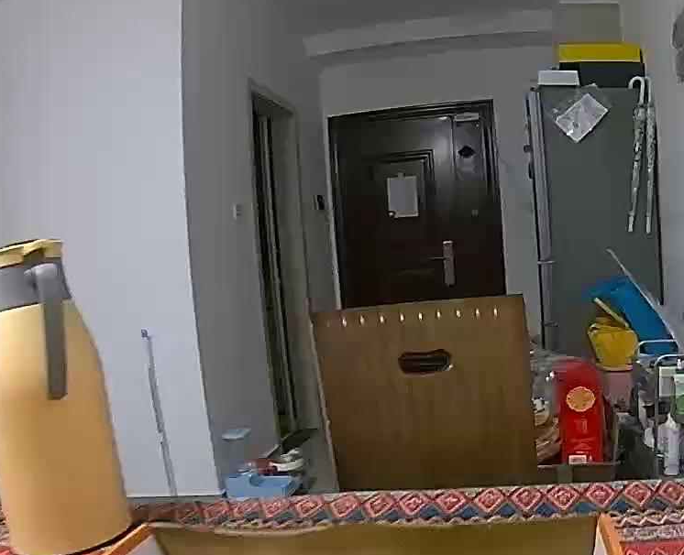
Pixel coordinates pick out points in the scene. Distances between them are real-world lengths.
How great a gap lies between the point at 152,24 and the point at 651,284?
2.563 m

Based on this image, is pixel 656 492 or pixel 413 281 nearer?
pixel 656 492

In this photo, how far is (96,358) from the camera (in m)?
0.679

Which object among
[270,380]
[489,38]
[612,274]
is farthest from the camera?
[489,38]

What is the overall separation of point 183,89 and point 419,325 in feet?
6.904

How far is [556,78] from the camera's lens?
297.7 cm

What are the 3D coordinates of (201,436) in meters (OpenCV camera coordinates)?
(-0.631, 0.672, 2.919)

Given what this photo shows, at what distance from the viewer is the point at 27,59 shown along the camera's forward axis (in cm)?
308.3

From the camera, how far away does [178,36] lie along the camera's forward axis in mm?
2901

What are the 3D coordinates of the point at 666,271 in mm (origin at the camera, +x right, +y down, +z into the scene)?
(1393, -77, 2758)

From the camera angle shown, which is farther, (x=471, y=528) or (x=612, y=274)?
(x=612, y=274)

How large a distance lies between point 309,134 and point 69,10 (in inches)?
80.65

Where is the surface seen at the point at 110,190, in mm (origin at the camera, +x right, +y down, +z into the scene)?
(-1051, -439, 2984)

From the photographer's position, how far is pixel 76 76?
9.896ft

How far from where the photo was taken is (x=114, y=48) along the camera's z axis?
2970 millimetres

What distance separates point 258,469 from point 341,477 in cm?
194.1

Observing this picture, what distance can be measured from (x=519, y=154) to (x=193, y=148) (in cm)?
256.5

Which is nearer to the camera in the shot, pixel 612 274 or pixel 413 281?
pixel 612 274

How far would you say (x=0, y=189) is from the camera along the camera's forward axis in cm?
312.5

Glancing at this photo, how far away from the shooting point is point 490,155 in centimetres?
479.0

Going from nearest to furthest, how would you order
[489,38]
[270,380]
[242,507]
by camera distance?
[242,507] < [270,380] < [489,38]

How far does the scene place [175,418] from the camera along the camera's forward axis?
2942 millimetres

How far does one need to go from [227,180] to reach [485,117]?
86.55 inches
